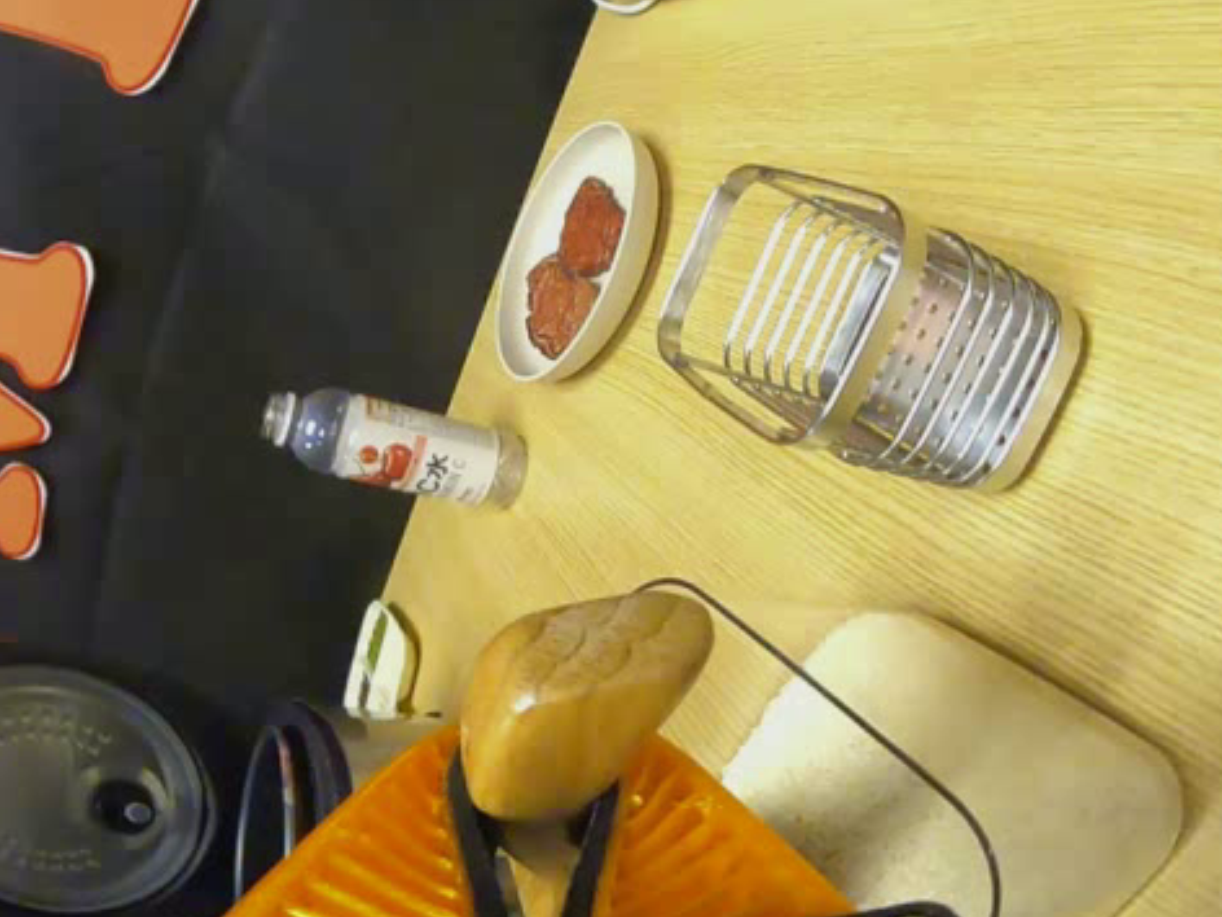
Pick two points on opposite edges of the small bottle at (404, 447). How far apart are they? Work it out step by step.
Physical span ~ 18.7 cm
Edges: (265, 417), (520, 473)
Span in the image = sqrt((520 - 265)**2 + (473 - 417)**2) = 261 px
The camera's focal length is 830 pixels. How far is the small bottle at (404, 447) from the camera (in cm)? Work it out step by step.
Depth = focal length * physical span / span in the image = 830 * 18.7 / 261 = 59.5 cm
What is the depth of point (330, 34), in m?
0.715
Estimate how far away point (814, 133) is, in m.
0.404
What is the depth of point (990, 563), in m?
0.237
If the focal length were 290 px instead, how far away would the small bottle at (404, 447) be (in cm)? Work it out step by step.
Depth = focal length * physical span / span in the image = 290 * 18.7 / 261 = 20.8 cm
